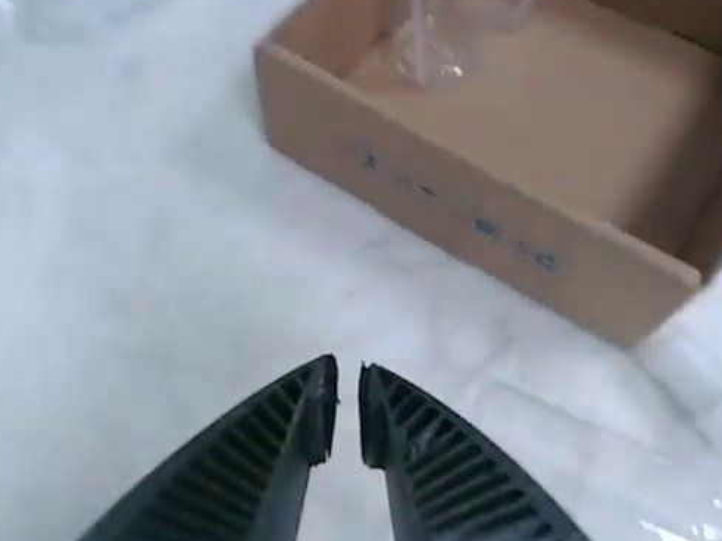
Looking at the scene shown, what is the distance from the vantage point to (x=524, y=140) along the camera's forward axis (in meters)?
0.272

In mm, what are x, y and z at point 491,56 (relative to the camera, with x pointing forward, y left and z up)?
(295, -58, 95)

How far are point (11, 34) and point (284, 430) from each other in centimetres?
28.1

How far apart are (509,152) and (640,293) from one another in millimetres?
96

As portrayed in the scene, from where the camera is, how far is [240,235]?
0.251 m

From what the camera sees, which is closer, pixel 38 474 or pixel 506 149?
pixel 38 474

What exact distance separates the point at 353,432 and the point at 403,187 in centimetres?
8.4

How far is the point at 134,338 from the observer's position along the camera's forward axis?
0.749 ft

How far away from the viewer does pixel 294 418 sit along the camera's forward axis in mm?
113

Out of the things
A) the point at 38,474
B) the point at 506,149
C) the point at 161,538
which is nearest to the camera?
the point at 161,538

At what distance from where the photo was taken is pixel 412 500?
0.092m

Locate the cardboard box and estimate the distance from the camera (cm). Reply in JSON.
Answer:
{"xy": [485, 224], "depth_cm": 21.4}

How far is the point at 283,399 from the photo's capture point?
11.8cm

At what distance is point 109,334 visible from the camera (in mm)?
229

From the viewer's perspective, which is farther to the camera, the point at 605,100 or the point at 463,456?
the point at 605,100

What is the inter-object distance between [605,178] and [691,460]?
0.369 feet

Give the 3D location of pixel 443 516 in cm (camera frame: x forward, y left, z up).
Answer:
(8.8, -1.1, -3.3)

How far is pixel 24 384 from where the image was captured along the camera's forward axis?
0.219m
